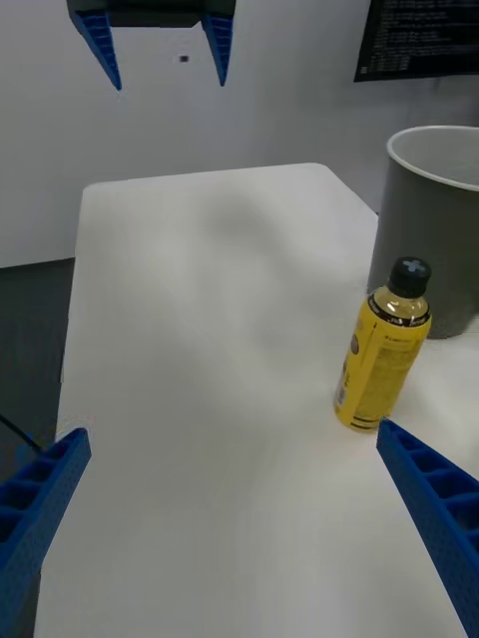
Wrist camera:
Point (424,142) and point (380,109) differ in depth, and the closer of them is point (424,142).
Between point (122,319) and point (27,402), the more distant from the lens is point (27,402).
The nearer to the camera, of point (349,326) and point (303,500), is point (303,500).
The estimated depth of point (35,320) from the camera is 65.7 inches.
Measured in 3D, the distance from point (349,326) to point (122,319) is 13.0 inches.
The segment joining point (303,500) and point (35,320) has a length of 62.6 inches.
